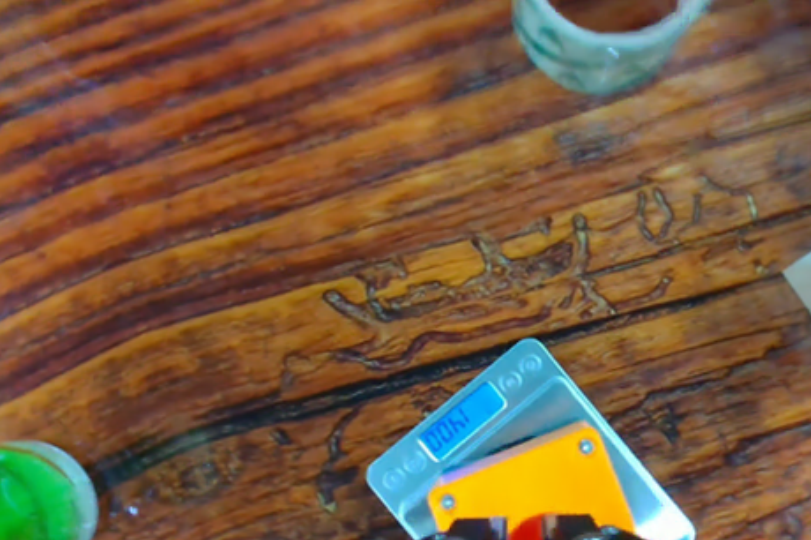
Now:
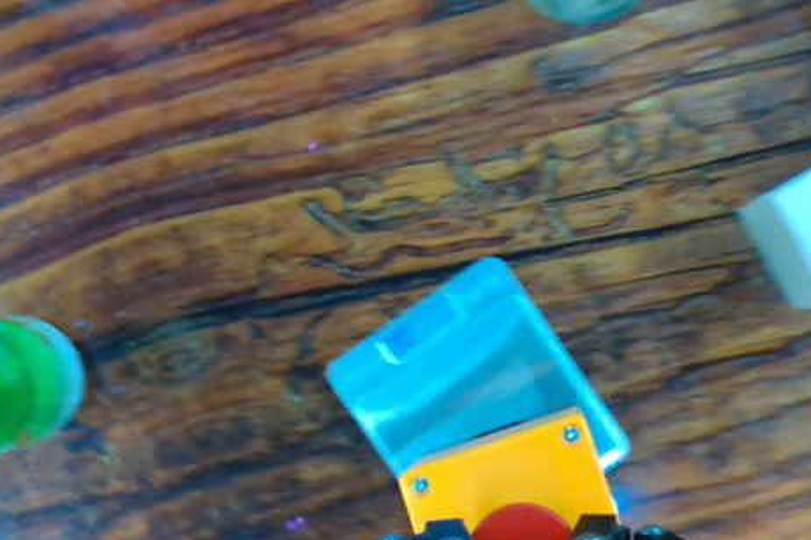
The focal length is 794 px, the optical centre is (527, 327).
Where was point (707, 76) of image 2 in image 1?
[735, 138]
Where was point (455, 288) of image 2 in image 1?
[492, 372]
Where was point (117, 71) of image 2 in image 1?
[115, 169]
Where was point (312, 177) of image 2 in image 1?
[332, 267]
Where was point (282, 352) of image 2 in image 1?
[310, 456]
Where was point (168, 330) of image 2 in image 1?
[185, 443]
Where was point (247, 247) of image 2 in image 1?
[266, 347]
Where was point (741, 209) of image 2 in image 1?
[786, 269]
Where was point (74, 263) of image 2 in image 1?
[79, 377]
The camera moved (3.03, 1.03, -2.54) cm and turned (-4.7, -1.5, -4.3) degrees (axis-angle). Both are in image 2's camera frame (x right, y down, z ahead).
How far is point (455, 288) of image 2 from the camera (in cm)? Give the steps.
Same point in image 1: (492, 372)
Lens distortion: small
Corrected for the turn = (492, 372) rotated by (4.7, 1.5, 4.3) degrees = (512, 305)
Parallax in x = 512 - 455 = 57 px
Pixels from centre = 512 - 527 = -15 px
Depth = (focal length * move right - pixels from centre * move ahead) / parallax = (794 * 3.03 - (-15) * (-2.54)) / 57 = (2405.82 - 38.1) / 57 = 2367.72 / 57 = 41.5 cm
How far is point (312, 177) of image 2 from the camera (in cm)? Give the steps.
Same point in image 1: (332, 267)
Lens distortion: small
Corrected for the turn = (332, 267) rotated by (4.7, 1.5, 4.3) degrees = (360, 188)
Parallax in x = 360 - 312 = 48 px
Pixels from centre = 360 - 527 = -167 px
Depth = (focal length * move right - pixels from centre * move ahead) / parallax = (794 * 3.03 - (-167) * (-2.54)) / 48 = (2405.82 - 424.18) / 48 = 1981.64 / 48 = 41.3 cm
